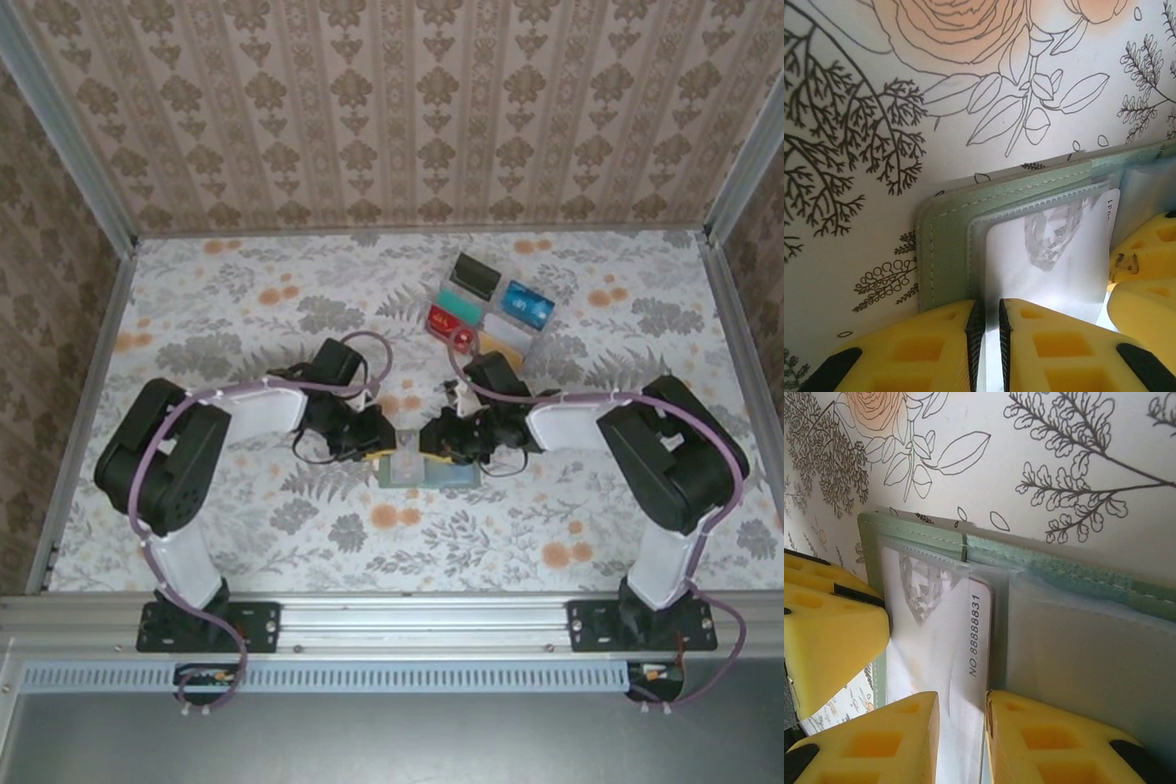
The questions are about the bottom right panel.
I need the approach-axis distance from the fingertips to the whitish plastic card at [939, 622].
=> 1.4cm forward.
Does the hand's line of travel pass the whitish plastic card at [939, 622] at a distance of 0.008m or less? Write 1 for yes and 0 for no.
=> 0
